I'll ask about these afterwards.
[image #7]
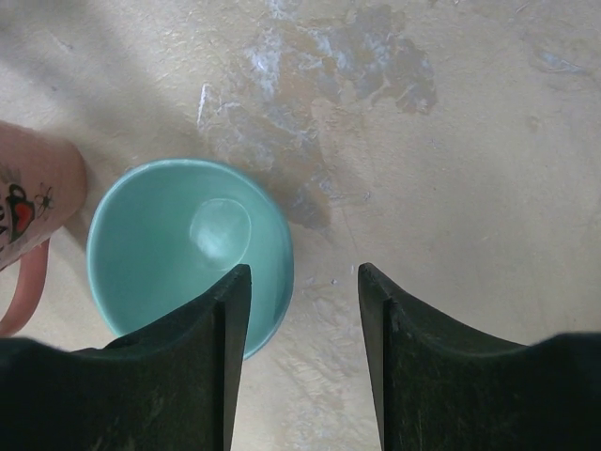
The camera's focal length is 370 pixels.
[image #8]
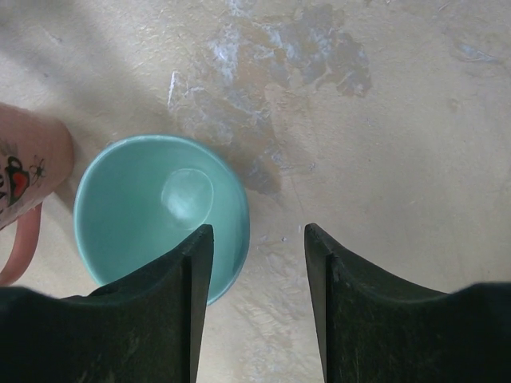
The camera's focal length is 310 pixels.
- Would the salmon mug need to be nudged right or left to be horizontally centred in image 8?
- right
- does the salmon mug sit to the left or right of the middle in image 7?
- left
